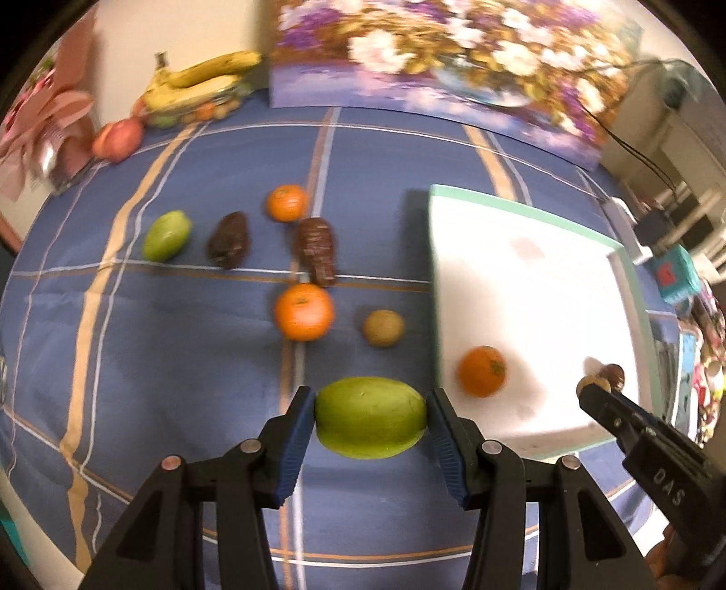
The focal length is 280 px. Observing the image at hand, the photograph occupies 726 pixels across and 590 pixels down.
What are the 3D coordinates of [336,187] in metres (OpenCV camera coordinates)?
(-0.030, -0.129, 0.250)

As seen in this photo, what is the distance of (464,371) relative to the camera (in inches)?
6.89

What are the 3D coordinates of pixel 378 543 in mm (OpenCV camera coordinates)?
(8, 154, 145)

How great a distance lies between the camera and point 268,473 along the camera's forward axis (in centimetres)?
6.9

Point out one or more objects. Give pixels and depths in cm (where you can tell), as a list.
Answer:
- small brown fruit (382,328): 18.4 cm
- green mango (370,418): 10.4 cm
- pink wrapped gift (41,132)
- white tray (536,291): 23.1 cm
- flower painting (454,68)

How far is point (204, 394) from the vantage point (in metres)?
0.171

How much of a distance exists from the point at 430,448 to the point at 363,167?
0.882 ft

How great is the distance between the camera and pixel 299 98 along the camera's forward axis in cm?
30.3

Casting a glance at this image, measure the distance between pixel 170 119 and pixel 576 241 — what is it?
2.002ft

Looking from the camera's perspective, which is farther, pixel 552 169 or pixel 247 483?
pixel 552 169

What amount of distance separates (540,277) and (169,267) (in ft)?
1.163

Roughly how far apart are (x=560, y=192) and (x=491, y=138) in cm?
13.2

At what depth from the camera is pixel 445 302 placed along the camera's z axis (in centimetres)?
21.5

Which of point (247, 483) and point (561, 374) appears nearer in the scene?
point (247, 483)

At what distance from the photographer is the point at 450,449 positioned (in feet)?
0.270

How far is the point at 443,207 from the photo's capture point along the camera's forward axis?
0.245 m

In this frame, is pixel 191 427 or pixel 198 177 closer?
pixel 191 427

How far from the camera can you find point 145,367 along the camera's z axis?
170 millimetres
